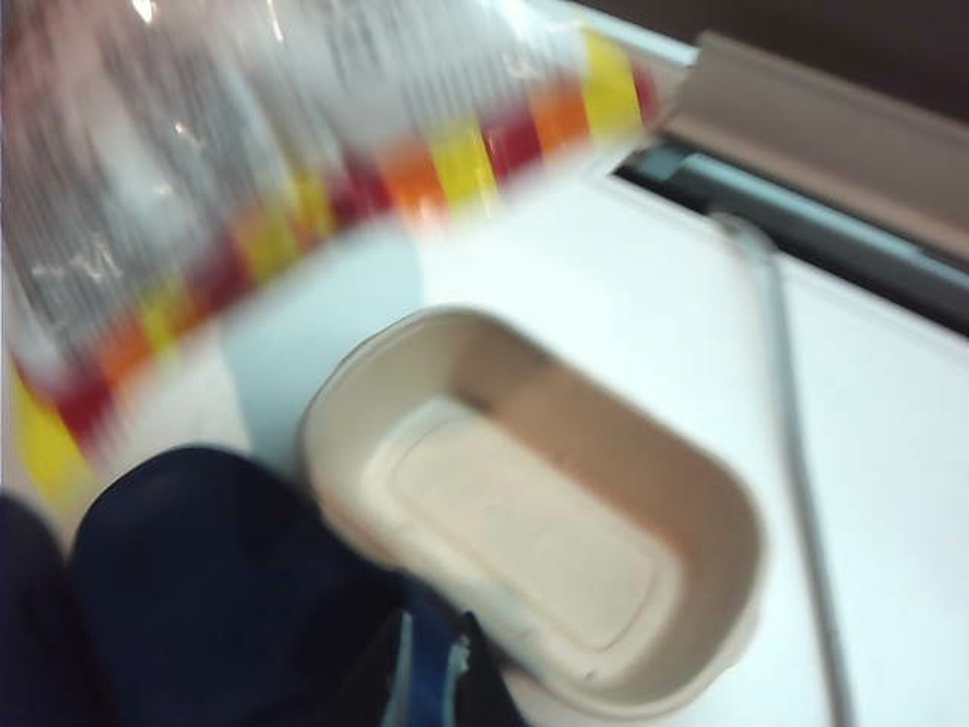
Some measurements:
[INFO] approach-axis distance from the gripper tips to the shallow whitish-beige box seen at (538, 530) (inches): 6
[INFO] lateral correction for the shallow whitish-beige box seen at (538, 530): right
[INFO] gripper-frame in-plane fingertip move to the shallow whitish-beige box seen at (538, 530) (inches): right 1 / down 5
